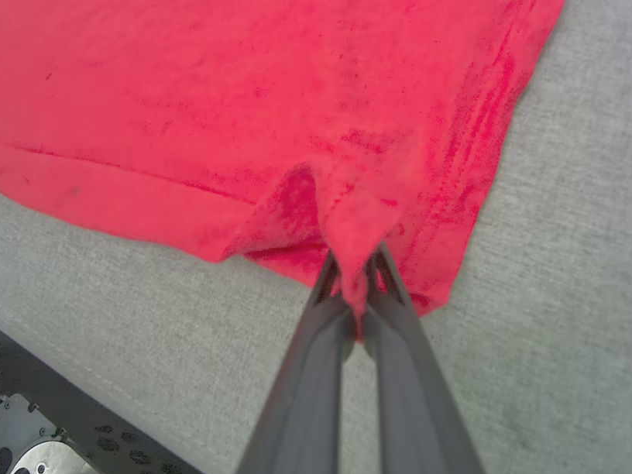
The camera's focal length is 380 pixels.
distance camera the spot at pixel (390,336)
In inches, please.

2.7 inches.

How far is the spot at pixel (79,314) from me, looking through this camera? In inches, please.

7.0 inches.

Of the two, the spot at pixel (180,310) and the spot at pixel (510,403), which is closest to the camera?

The spot at pixel (510,403).

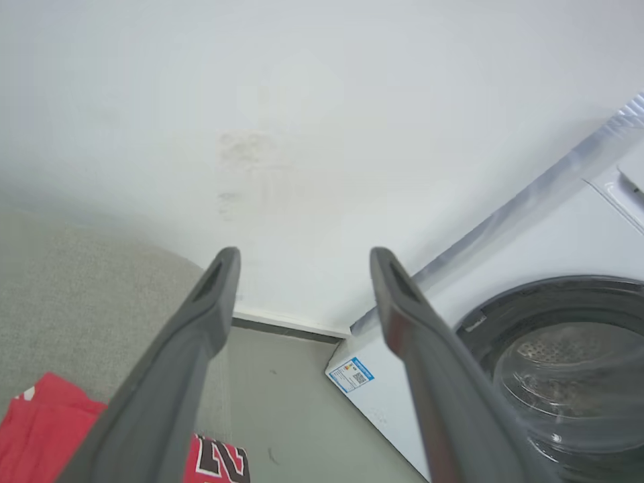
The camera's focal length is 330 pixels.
distance camera the spot at pixel (615,255)
In inches, please.

20.5 inches.

How far is the spot at pixel (245,31) from me, looking through this camera? In inches, please.

15.1 inches.

Of the two, the spot at pixel (92,276) and the spot at pixel (93,221), which is closest to the camera?

The spot at pixel (92,276).

